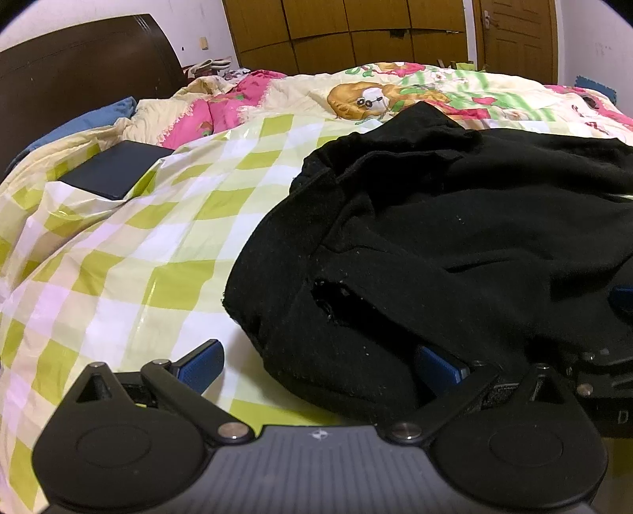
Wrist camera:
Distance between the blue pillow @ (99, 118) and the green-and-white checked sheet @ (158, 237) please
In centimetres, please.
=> 50.1 cm
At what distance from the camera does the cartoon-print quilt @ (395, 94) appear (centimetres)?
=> 52.1 cm
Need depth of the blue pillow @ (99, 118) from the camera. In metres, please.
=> 0.471 m
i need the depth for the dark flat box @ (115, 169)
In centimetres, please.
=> 42.7 cm
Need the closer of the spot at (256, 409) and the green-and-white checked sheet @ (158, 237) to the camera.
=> The spot at (256, 409)
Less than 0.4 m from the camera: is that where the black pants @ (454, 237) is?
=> Yes
